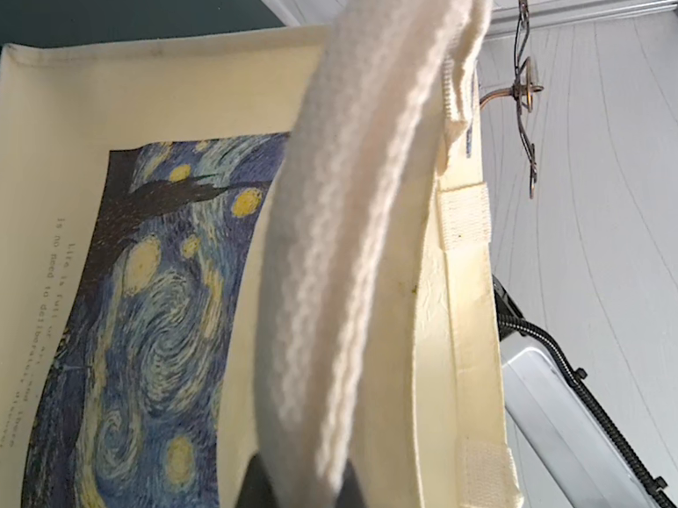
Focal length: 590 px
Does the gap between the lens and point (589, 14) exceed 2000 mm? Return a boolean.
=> false
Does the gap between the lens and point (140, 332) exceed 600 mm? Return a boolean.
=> false
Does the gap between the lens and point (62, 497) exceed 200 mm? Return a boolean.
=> true
